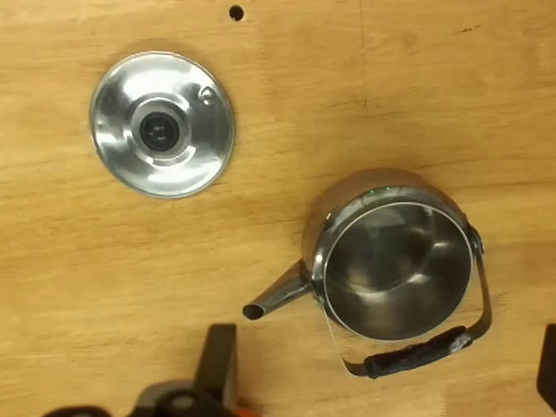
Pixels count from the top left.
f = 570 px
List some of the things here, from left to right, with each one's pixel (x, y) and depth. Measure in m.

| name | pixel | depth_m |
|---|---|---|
| silver metal lid | [160, 123] | 0.359 |
| silver metal kettle | [387, 256] | 0.433 |

